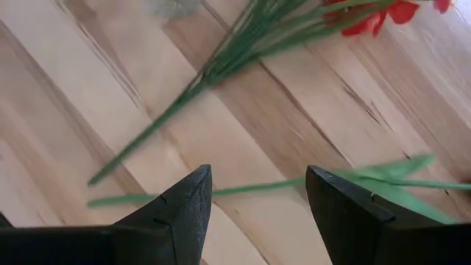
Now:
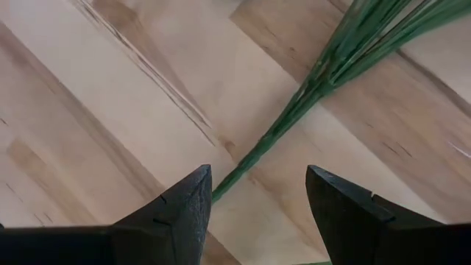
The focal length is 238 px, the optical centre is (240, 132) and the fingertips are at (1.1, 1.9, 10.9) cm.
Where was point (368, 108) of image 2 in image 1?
[240, 96]
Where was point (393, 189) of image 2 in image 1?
[254, 153]
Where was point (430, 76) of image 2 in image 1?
[278, 82]
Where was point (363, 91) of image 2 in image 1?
[238, 85]
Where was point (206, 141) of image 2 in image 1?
[134, 106]
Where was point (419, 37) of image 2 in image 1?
[273, 56]
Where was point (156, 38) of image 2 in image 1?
[108, 32]
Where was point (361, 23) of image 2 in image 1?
[238, 40]
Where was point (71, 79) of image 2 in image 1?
[37, 51]
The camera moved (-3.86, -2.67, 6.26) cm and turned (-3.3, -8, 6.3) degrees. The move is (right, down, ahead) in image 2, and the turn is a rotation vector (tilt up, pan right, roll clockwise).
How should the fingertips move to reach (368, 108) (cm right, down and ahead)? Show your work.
In image 1: (240, 96)
Lens distortion: small
Without the rotation = (240, 96) rotated by (3.3, 8, -6.3) degrees = (269, 80)
Shift in x = 269 - 368 = -99 px
Pixels from centre = 269 - 240 = 29 px
Depth = (focal length * move right - pixels from centre * move ahead) / shift = (238 * (-3.86) - 29 * 6.26) / (-99) = (-918.68 - 181.54) / (-99) = -1100.22 / (-99) = 11.1 cm
Right of the camera = (x - centre x) * depth / focal length = (368 - 240) * 11.1 / 238 = 6.0 cm
Down from the camera = (y - centre y) * depth / focal length = (108 - 132) * 11.1 / 238 = -1.1 cm
Offset = (right, down, depth) - fingertips = (6.0, -1.1, 11.1) - (1.1, 1.9, 10.9) = (4.9, -3.0, 0.2) cm
Between the fingers? no
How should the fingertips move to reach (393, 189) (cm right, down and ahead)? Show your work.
In image 1: (254, 153)
Lens distortion: small
Without the rotation = (254, 153) rotated by (3.3, 8, -6.3) degrees = (289, 136)
Shift in x = 289 - 393 = -104 px
Pixels from centre = 289 - 240 = 49 px
Depth = (focal length * move right - pixels from centre * move ahead) / shift = (238 * (-3.86) - 49 * 6.26) / (-104) = (-918.68 - 306.74) / (-104) = -1225.42 / (-104) = 11.8 cm
Right of the camera = (x - centre x) * depth / focal length = (393 - 240) * 11.8 / 238 = 7.6 cm
Down from the camera = (y - centre y) * depth / focal length = (189 - 132) * 11.8 / 238 = 2.8 cm
Offset = (right, down, depth) - fingertips = (7.6, 2.8, 11.8) - (1.1, 1.9, 10.9) = (6.5, 0.9, 0.9) cm
Between the fingers? no
